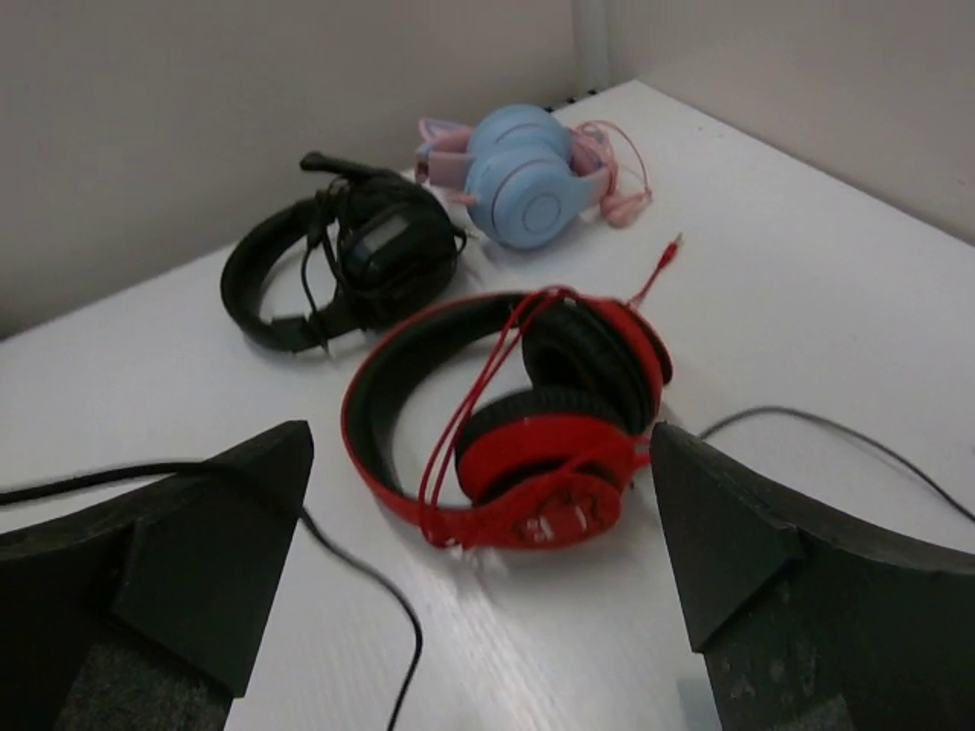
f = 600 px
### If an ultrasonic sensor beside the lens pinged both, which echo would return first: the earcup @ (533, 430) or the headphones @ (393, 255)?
the earcup

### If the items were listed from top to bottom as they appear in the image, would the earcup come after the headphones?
yes

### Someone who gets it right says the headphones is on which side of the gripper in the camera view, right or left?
left

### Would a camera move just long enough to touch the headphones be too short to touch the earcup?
no

